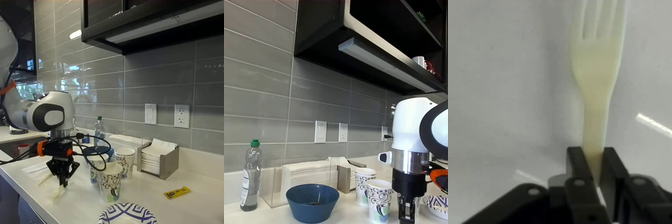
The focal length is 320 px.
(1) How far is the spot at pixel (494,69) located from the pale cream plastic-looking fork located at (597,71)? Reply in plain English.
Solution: 5.4 centimetres or so.
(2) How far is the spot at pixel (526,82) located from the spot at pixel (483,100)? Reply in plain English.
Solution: 2.5 centimetres or so.
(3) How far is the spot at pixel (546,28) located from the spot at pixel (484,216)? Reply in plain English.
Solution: 10.0 centimetres or so.
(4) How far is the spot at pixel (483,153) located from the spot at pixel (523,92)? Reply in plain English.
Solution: 4.3 centimetres or so.
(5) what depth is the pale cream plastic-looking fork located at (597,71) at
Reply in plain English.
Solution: The camera is 15.4 centimetres from the pale cream plastic-looking fork located at (597,71).
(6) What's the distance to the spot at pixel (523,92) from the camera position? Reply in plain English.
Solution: I'd say 17.3 centimetres.
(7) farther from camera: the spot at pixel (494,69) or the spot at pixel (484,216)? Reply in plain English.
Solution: the spot at pixel (494,69)
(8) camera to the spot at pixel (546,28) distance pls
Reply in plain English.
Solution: Roughly 16.5 centimetres from the viewpoint.
